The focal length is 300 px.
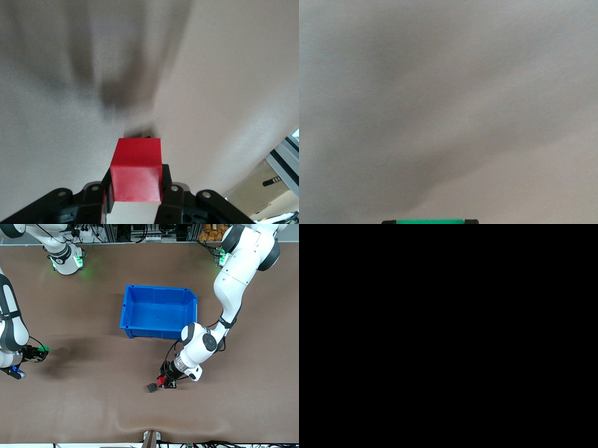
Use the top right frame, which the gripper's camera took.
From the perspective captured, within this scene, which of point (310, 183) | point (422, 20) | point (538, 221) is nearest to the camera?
point (422, 20)

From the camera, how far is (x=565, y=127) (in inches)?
8.89

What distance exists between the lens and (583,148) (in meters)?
0.235

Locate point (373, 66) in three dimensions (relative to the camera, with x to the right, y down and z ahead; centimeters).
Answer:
(-5.0, -3.0, 20.0)

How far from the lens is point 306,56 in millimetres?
195

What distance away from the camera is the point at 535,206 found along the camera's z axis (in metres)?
0.260

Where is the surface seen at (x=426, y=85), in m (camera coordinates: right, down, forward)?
(-0.015, -0.018, 0.207)

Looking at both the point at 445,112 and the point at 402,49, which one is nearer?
the point at 402,49

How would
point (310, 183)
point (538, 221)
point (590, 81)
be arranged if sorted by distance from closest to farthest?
1. point (590, 81)
2. point (310, 183)
3. point (538, 221)

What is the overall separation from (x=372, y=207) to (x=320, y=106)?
100mm

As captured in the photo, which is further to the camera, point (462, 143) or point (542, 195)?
point (542, 195)

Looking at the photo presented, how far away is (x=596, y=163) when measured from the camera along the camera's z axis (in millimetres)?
242

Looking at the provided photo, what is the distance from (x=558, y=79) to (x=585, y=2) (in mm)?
51

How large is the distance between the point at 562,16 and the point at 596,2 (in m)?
0.022

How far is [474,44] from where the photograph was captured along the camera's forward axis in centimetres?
19.6

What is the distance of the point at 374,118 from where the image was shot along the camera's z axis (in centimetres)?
21.7

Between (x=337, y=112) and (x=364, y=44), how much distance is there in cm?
5.5

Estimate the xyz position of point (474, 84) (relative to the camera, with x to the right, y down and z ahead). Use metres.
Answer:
(0.018, -0.019, 0.208)

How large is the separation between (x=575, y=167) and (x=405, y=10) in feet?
0.589

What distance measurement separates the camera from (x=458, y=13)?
0.615 ft

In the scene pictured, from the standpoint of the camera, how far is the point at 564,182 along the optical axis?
24.9 centimetres

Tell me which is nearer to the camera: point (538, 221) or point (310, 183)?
point (310, 183)
